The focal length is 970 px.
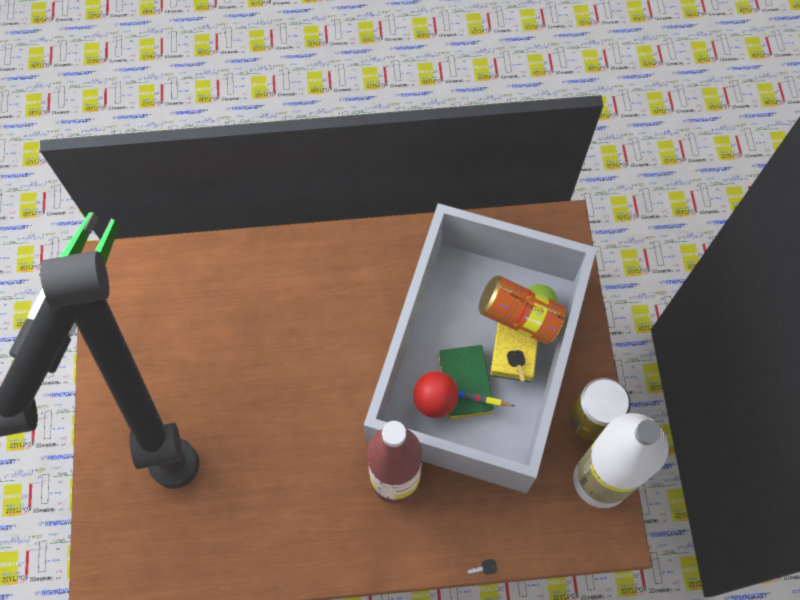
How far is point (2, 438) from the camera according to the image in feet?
7.627

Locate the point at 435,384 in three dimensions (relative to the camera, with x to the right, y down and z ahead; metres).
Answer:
(0.054, 0.128, 1.472)

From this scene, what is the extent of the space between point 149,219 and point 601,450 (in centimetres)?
93.2

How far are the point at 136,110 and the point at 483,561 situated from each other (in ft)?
5.662

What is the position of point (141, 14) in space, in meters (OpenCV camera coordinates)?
(-0.738, -0.815, 2.779)

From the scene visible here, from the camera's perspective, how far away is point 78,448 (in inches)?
60.32

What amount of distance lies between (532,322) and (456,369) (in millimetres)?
157

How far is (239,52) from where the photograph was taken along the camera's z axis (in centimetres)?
273.1

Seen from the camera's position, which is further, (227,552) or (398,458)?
(227,552)

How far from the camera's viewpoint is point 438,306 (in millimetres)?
1617

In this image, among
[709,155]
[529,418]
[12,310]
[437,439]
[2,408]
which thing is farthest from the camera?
[709,155]

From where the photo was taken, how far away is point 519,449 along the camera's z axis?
152.8cm

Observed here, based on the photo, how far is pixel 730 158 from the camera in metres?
2.603

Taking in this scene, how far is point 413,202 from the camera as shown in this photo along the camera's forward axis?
1.807 metres

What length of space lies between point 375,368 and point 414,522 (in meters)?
0.254

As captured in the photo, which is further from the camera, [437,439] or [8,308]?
[8,308]

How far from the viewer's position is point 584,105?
155.6cm

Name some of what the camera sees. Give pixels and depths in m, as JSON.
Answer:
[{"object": "sponge", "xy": [467, 379], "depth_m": 1.544}, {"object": "pencil", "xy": [483, 399], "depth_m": 1.517}]
